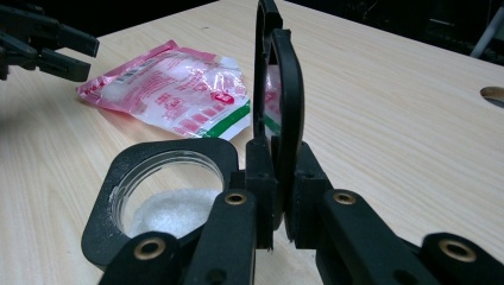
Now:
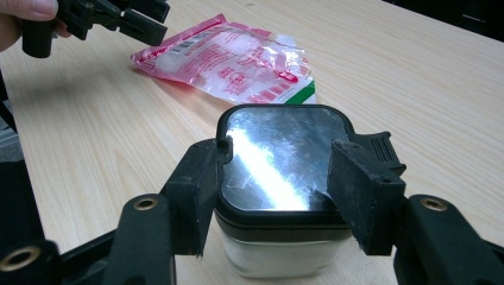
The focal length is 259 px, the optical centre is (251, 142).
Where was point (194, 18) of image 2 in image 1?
[148, 45]
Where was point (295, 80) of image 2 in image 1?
[231, 101]
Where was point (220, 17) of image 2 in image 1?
[171, 43]
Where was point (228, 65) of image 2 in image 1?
[166, 91]
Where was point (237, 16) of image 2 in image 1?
[190, 40]
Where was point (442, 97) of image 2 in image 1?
[380, 107]
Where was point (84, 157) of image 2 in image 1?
[16, 194]
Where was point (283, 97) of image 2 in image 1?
[215, 120]
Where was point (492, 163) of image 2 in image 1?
[420, 169]
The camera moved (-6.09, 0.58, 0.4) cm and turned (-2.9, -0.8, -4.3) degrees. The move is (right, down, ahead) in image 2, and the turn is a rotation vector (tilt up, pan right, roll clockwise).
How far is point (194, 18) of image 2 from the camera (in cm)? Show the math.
Same point in image 1: (148, 45)
Lens distortion: small
Corrected for the turn = (148, 45) rotated by (2.9, 0.8, 4.3) degrees = (158, 23)
Shift in x = 158 - 194 = -36 px
Pixels from centre = 158 - 251 = -93 px
Depth = (focal length * move right - pixels from centre * move ahead) / shift = (259 * (-6.09) - (-93) * 0.4) / (-36) = (-1577.31 - (-37.2)) / (-36) = -1540.11 / (-36) = 42.8 cm
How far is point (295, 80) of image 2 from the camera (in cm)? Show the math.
Same point in image 1: (231, 101)
Lens distortion: small
Corrected for the turn = (231, 101) rotated by (2.9, 0.8, 4.3) degrees = (238, 86)
Shift in x = 238 - 295 = -57 px
Pixels from centre = 238 - 251 = -13 px
Depth = (focal length * move right - pixels from centre * move ahead) / shift = (259 * (-6.09) - (-13) * 0.4) / (-57) = (-1577.31 - (-5.2)) / (-57) = -1572.11 / (-57) = 27.6 cm
